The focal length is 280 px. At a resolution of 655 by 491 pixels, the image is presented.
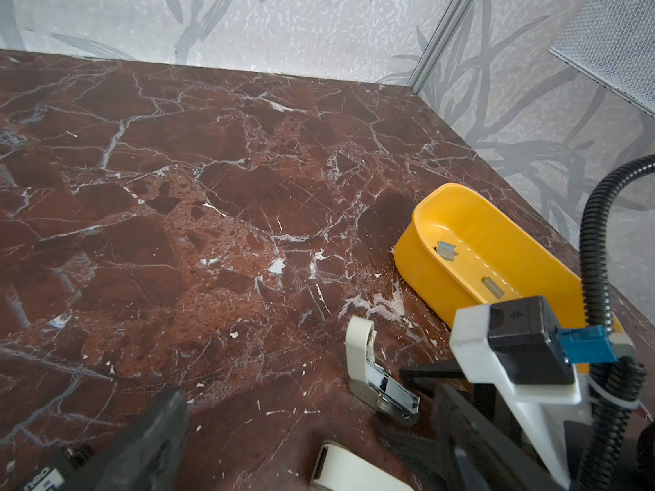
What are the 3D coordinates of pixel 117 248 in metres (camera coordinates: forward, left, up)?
(0.231, 0.186, -0.003)

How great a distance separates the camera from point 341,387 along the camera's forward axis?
23.9 cm

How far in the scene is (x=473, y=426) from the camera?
75 millimetres

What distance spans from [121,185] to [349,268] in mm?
253

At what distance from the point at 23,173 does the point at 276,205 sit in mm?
238

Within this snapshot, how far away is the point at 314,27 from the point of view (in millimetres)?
537

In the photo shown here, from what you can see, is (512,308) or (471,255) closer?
(512,308)

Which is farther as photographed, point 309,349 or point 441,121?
point 441,121

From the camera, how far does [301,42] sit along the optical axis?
0.54m

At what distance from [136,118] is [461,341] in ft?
1.31

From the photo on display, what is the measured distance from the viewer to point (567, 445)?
0.567ft

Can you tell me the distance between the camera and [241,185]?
0.33 m

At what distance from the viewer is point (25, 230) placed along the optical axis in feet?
0.69

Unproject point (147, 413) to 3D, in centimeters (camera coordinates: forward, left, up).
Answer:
(7.6, 5.2, -4.5)

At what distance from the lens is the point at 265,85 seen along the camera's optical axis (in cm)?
47.9

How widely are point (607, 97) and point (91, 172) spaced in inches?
31.84

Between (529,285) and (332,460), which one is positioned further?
(529,285)

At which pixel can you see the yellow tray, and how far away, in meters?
(428, 273), 0.294 meters
